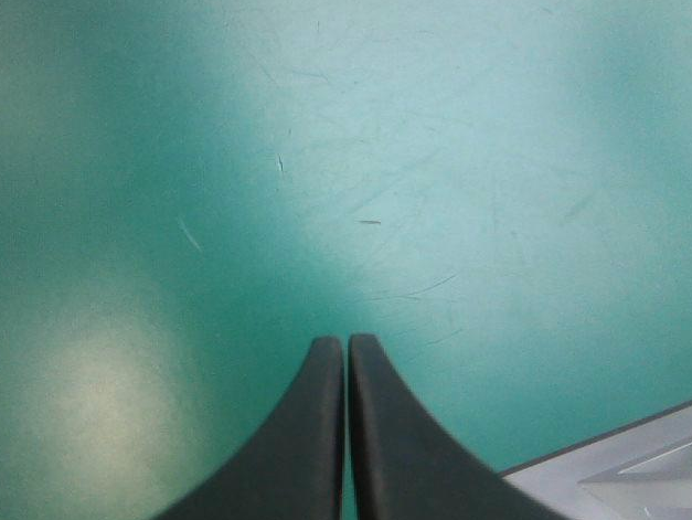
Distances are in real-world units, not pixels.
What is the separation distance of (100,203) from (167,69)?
0.072 m

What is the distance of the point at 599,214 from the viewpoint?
0.866ft

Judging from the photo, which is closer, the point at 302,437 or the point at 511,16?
the point at 302,437

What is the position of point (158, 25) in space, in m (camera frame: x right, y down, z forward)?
(-0.091, -0.114, 0.262)

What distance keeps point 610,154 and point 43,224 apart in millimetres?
273

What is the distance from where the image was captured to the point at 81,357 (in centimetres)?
25.7

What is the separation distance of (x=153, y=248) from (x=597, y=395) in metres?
0.220

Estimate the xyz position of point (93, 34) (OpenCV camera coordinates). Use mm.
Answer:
(-122, -109, 261)

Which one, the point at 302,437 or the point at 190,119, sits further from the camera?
the point at 190,119

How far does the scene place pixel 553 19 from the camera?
266 mm

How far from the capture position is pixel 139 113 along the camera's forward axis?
0.854 ft

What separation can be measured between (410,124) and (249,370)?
5.53 inches

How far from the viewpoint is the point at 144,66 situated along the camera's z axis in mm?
261

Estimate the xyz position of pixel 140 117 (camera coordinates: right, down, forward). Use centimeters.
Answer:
(-9.9, -6.9, 26.0)

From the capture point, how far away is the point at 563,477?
26.2 centimetres

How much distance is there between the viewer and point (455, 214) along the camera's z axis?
0.862 feet

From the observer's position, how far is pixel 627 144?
0.870 feet

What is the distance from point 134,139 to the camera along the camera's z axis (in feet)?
0.853

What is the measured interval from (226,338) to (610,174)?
0.655ft

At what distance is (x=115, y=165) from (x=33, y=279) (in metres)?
0.065
